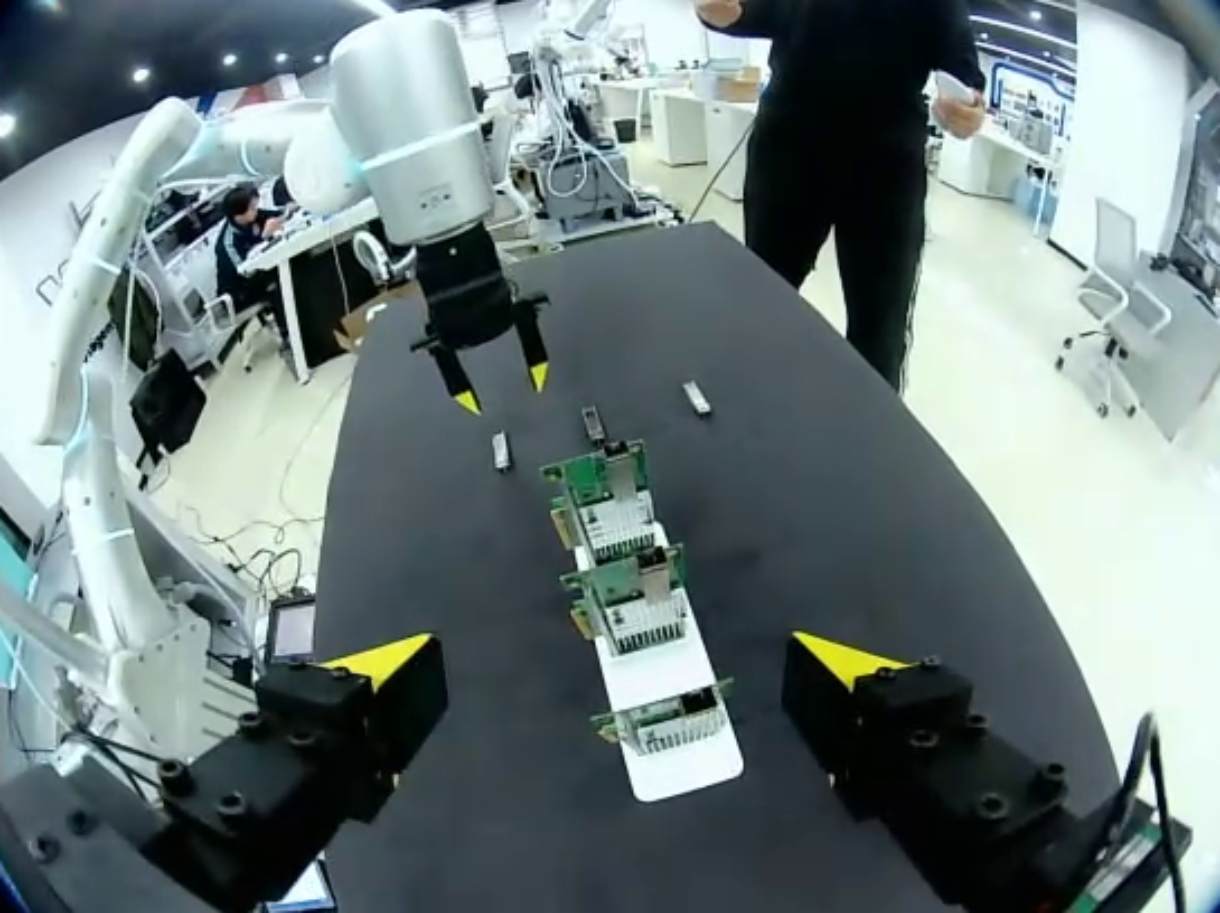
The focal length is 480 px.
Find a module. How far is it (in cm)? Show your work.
Location: (603, 513)
Endpoints: (552, 514), (650, 493)
Size in pixels = sqrt((650 - 552)^2 + (514 - 493)^2) = 100 px
Real size ≈ 6.7 cm
Depth = focal length * real size / size in pixels = 480 * 6.7 / 100 = 32.2 cm
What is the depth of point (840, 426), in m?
0.456
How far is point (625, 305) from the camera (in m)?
0.639
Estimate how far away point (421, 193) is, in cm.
27.0
